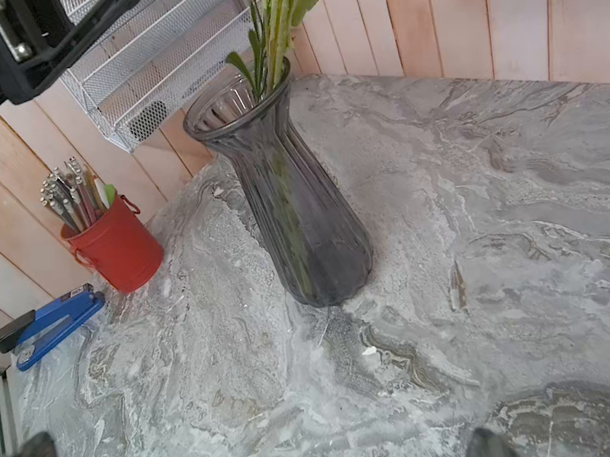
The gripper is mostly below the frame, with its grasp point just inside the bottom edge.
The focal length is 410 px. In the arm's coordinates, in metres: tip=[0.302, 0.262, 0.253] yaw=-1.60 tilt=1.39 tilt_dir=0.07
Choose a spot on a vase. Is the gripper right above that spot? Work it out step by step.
Vase: pixel (311, 228)
Where the gripper would land: below the picture
Error right in the picture ≈ -0.028 m
Error up in the picture ≈ 0.240 m
Picture right, in the arm's axes = (cos(yaw), sin(yaw)) = (cos(-1.60), sin(-1.60)) = (-0.029, -1.000)
Picture up, in the arm's axes = (-sin(yaw), cos(yaw)) = (1.000, -0.029)
Move = error right · picture right + error up · picture up = -0.028 · (-0.029, -1.000) + 0.240 · (1.000, -0.029) = (0.241, 0.021) m
New position = tip + move = (0.302, 0.262) + (0.241, 0.021) = (0.543, 0.283) m
Length of the move = √(0.241² + 0.021²) = 0.242 m
Lined up (within 0.02 m)? 0.242 ≥ 0.02, so no
